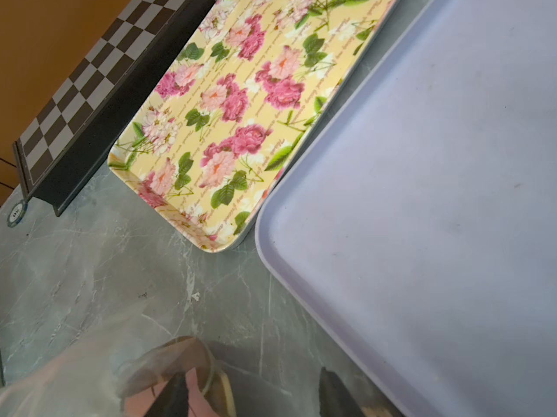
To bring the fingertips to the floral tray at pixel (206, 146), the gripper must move 4.6 centimeters left, 2.4 centimeters up and 21.0 centimeters forward.
